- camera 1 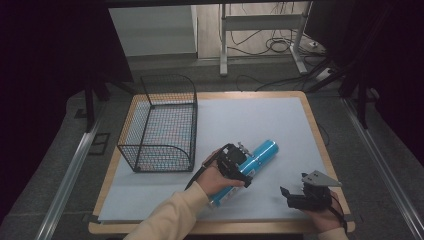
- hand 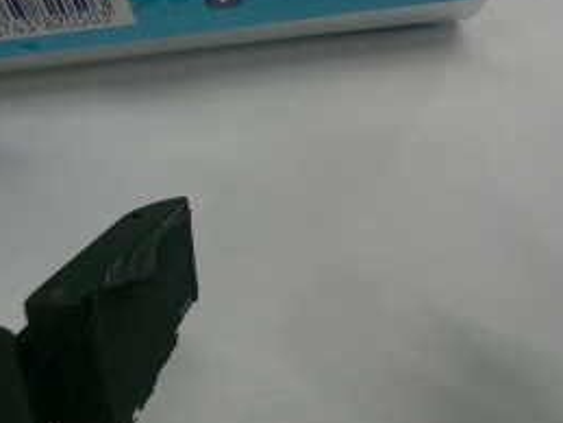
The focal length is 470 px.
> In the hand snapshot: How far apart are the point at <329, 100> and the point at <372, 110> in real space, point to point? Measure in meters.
0.016 meters
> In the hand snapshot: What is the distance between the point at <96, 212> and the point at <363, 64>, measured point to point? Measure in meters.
0.106 meters
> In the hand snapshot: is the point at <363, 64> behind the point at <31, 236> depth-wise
yes
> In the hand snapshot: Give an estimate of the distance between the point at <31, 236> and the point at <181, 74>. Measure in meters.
0.074 meters
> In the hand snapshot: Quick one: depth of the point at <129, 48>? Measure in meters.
0.166 meters
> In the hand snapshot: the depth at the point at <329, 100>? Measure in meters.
0.168 meters
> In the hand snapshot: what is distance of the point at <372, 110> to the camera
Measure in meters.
0.165 meters
